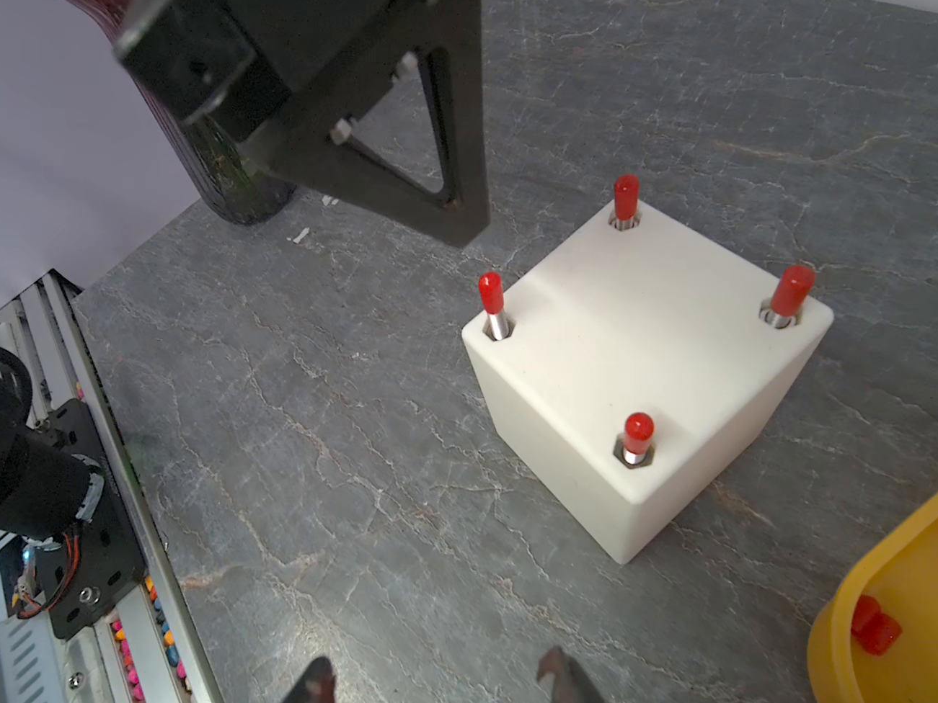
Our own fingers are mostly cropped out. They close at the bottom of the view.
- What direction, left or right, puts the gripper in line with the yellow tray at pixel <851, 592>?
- My answer: right.
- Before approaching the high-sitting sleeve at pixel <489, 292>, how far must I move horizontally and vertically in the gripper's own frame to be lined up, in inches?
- You'd move 0.8 inches right and 1.6 inches up.
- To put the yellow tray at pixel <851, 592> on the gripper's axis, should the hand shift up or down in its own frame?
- It's down.
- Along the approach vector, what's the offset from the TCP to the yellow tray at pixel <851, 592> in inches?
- 2.9 inches forward.
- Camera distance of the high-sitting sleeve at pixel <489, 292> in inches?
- Estimated at 8.0 inches.
